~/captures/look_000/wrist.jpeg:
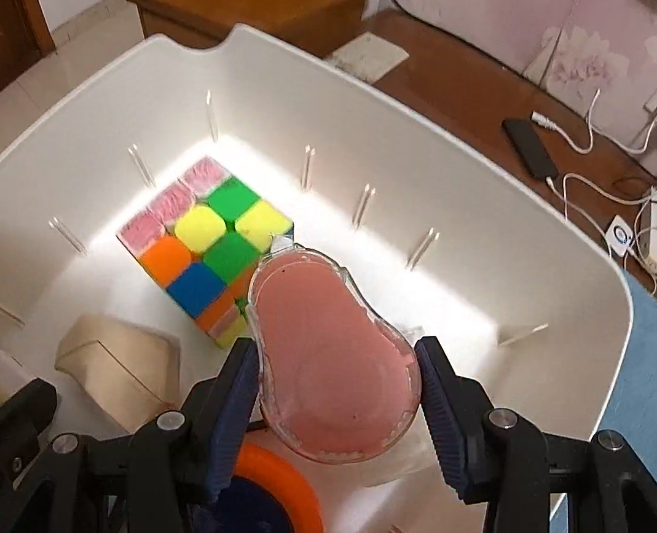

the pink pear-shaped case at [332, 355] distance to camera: 10cm
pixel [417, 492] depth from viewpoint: 15cm
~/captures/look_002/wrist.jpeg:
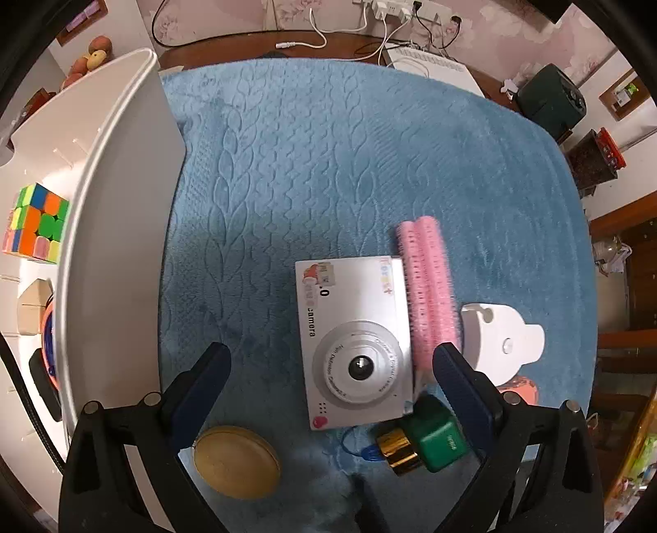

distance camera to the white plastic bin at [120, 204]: 7cm
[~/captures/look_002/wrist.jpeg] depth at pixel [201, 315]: 13cm
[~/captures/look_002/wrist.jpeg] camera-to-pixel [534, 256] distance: 17cm
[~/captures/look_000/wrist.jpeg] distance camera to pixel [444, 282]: 19cm
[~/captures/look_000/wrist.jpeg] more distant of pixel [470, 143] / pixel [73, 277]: pixel [470, 143]
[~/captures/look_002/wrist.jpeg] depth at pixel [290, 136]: 16cm
